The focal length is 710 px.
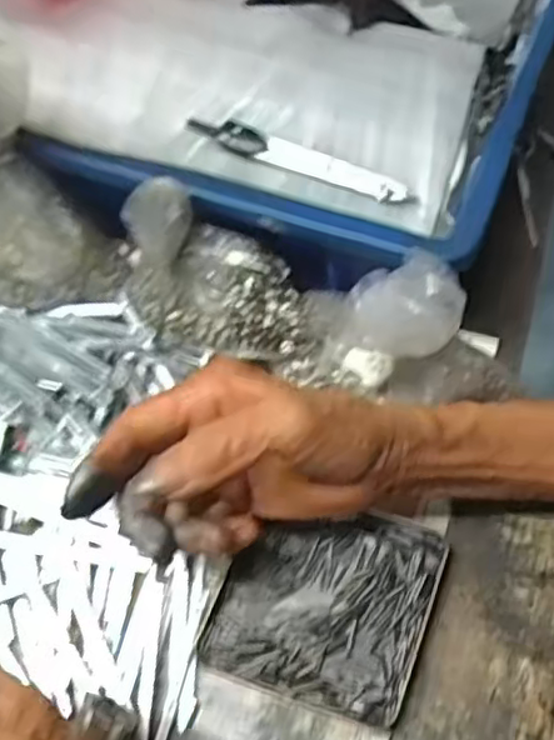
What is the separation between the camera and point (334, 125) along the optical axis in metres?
0.367

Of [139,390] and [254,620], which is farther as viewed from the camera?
[139,390]

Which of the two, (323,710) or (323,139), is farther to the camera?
(323,139)

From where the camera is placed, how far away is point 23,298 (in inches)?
16.49

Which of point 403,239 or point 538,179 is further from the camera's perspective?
point 538,179

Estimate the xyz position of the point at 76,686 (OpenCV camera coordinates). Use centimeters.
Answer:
(-8.8, 14.1, 31.6)

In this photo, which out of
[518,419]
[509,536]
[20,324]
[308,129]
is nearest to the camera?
[518,419]

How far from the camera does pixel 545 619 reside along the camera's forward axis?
0.313 meters

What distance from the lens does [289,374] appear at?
1.236 feet

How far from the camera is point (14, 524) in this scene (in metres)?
0.353

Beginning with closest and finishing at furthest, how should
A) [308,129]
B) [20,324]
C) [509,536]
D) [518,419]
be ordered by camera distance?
[518,419] → [509,536] → [308,129] → [20,324]

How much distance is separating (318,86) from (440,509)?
0.217m

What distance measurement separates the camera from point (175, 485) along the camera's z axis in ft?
0.839

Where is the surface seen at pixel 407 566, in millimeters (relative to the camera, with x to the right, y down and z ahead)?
(62, 94, 325)

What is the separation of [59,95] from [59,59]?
0.018 metres

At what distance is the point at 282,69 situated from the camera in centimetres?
37.8

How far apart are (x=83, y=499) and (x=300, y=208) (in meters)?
0.168

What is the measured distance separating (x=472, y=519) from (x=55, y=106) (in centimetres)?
29.8

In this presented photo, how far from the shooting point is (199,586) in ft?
1.071

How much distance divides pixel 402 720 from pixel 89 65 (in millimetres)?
353

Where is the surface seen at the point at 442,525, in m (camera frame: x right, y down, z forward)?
(0.081, 0.077, 0.337)

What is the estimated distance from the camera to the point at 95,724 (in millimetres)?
305

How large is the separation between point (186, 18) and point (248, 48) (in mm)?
39
